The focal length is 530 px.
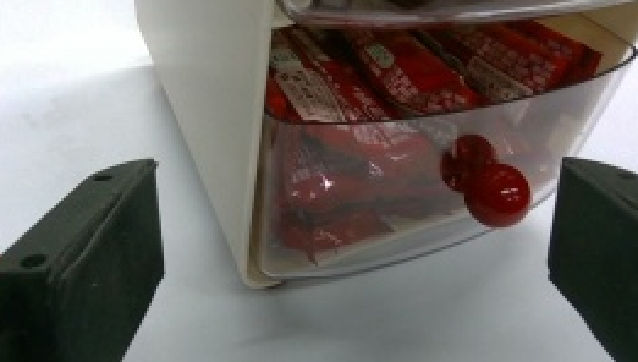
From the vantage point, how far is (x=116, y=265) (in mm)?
81

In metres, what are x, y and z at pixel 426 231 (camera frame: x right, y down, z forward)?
(0.034, 0.016, 0.171)

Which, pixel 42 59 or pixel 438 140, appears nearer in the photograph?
pixel 438 140

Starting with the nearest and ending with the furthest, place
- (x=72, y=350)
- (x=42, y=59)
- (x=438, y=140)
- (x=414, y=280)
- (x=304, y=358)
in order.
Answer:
(x=72, y=350) < (x=438, y=140) < (x=304, y=358) < (x=414, y=280) < (x=42, y=59)

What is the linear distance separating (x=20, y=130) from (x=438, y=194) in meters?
0.174

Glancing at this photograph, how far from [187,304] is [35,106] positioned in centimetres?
12.6

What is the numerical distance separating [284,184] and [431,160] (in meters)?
0.044

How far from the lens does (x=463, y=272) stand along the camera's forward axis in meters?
0.194

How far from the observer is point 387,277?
189 mm

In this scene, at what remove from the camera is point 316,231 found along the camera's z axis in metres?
0.148

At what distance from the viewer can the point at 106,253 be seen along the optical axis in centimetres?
7.8

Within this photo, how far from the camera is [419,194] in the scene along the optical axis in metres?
0.156

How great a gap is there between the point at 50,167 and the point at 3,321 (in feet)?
0.517

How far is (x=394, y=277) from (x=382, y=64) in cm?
7.4

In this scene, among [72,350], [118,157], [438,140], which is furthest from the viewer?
[118,157]

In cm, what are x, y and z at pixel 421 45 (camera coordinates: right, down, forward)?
(3.4, -4.5, 17.4)

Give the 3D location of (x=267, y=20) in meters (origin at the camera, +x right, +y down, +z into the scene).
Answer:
(-0.010, -0.031, 0.100)

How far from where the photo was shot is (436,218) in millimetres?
168

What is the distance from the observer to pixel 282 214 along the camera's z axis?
138mm

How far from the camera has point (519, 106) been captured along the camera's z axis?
14.6 cm

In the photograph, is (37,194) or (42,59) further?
(42,59)

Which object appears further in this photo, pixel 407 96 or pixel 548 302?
pixel 548 302

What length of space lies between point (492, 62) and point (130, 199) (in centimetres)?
12.8
